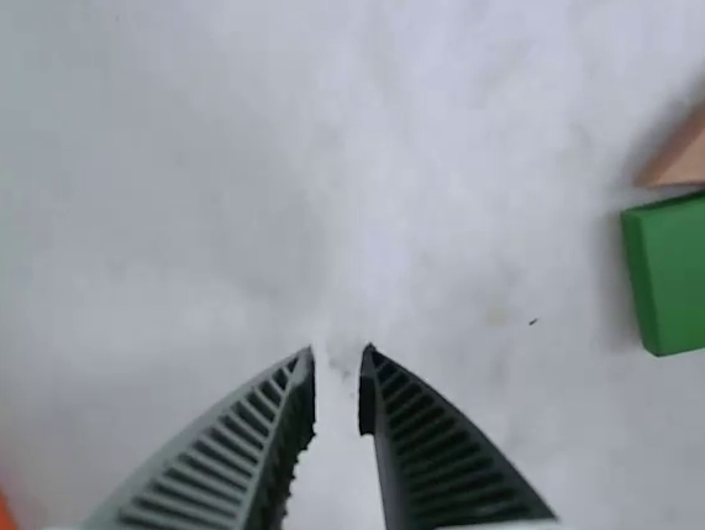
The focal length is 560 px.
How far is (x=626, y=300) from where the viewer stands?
5.27 inches

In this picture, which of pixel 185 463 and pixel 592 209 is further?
pixel 592 209

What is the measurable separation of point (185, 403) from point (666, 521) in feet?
0.425

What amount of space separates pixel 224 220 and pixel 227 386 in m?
0.043

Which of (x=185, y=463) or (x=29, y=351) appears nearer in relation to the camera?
(x=185, y=463)

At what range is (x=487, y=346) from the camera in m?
0.138

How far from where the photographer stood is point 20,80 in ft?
0.431

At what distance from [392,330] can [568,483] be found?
2.42 inches

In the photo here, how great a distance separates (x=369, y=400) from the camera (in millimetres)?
115

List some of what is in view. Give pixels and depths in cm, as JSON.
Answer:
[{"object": "green square", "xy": [693, 269], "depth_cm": 12.2}]

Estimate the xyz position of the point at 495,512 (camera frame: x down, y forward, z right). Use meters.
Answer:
(0.036, 0.081, 0.021)

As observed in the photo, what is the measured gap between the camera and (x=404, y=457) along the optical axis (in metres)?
0.093

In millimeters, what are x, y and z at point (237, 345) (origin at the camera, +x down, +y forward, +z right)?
(20, 142, -29)

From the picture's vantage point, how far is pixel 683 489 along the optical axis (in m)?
0.144

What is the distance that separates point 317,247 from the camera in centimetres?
13.5

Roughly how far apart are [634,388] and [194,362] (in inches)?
4.35

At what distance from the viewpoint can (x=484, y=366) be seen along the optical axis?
0.457ft
